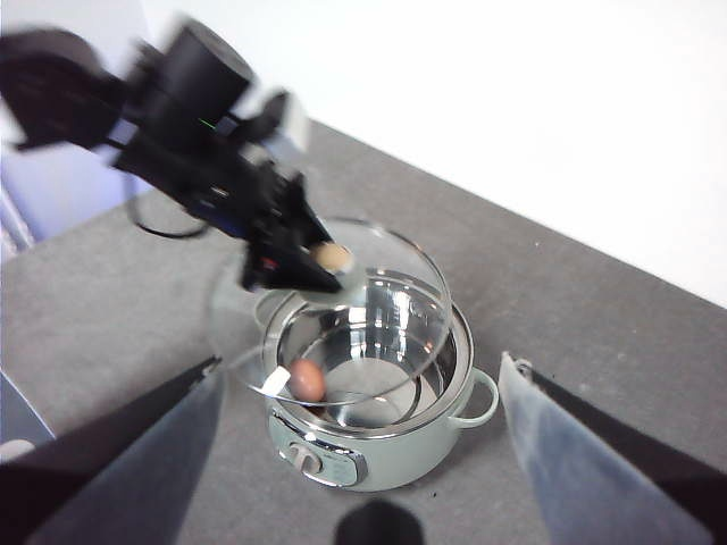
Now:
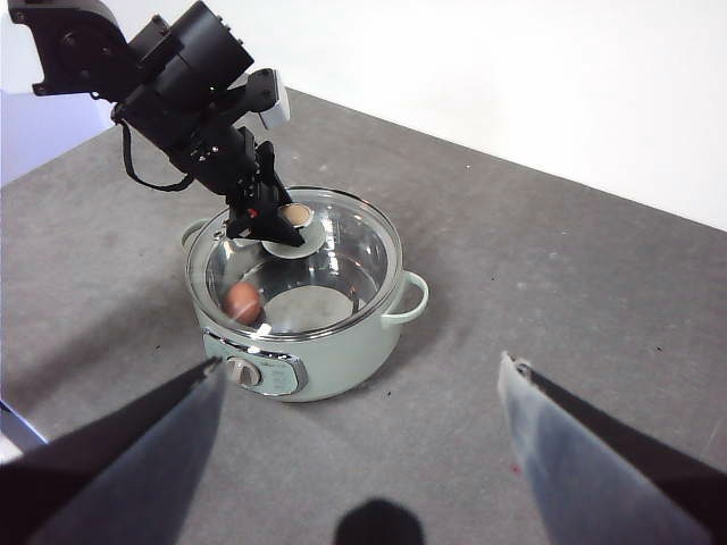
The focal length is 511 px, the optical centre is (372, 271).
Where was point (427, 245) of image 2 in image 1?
[487, 329]
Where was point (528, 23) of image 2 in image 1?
[616, 113]
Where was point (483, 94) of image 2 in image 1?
[560, 174]
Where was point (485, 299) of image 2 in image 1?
hidden
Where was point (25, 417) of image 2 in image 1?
hidden
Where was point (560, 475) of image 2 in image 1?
on the gripper
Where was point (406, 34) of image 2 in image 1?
[486, 107]
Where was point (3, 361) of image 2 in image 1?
[68, 405]
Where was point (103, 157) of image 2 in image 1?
hidden
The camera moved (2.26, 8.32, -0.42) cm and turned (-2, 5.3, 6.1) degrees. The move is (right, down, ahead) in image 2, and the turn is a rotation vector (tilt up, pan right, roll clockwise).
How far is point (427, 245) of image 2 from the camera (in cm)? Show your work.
In image 1: (487, 329)
Lens distortion: small
Corrected for the turn = (487, 329) rotated by (2, -5.3, -6.1) degrees = (442, 300)
Disparity in y = 300 − 245 = 55 px
Pixels from centre = 300 − 271 = 29 px
Depth = (focal length × move down − pixels from centre × move ahead) / disparity = (511 × 8.32 − 29 × (-0.42)) / 55 = (4251.52 − (-12.18)) / 55 = 4263.7 / 55 = 77.5 cm
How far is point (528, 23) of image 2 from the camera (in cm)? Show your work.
In image 1: (616, 113)
Lens distortion: small
Corrected for the turn = (616, 113) rotated by (2, -5.3, -6.1) degrees = (545, 77)
Disparity in y = 77 − 23 = 54 px
Pixels from centre = 77 − 271 = -194 px
Depth = (focal length × move down − pixels from centre × move ahead) / disparity = (511 × 8.32 − (-194) × (-0.42)) / 54 = (4251.52 − 81.48) / 54 = 4170.04 / 54 = 77.2 cm
